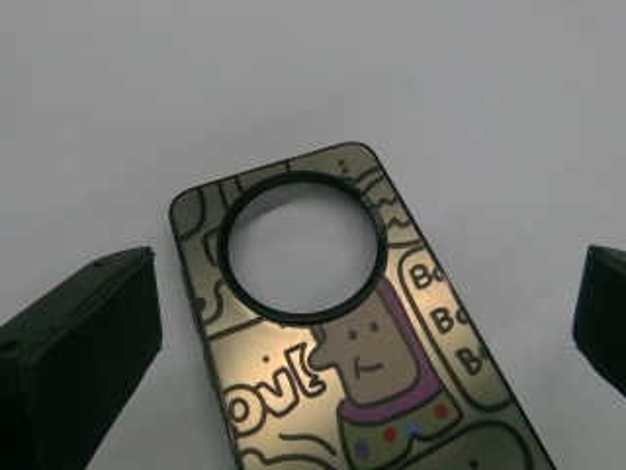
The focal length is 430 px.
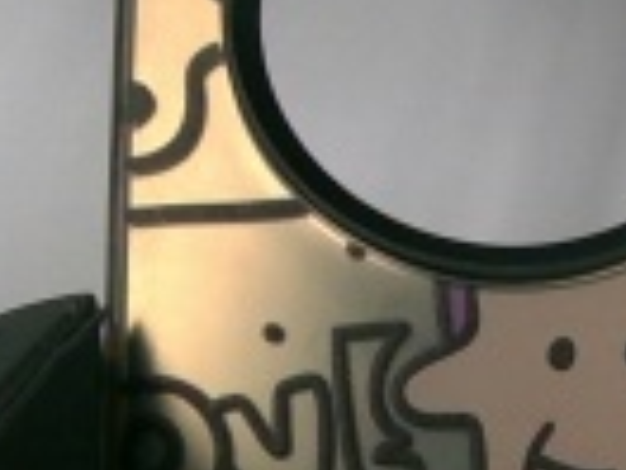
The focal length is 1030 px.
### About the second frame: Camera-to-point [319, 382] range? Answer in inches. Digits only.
3.4

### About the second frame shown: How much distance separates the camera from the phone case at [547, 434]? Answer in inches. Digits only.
3.3

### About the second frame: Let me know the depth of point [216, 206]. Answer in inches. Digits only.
3.7

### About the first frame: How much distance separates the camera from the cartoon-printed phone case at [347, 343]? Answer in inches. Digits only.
5.0

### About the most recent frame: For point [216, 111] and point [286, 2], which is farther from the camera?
point [286, 2]

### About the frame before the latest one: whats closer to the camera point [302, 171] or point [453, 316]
point [453, 316]

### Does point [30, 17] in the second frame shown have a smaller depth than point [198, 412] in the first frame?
No

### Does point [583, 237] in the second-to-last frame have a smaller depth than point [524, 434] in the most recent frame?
No

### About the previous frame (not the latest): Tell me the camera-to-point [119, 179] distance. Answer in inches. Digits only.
6.6

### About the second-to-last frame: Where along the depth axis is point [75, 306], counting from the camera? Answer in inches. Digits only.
2.5

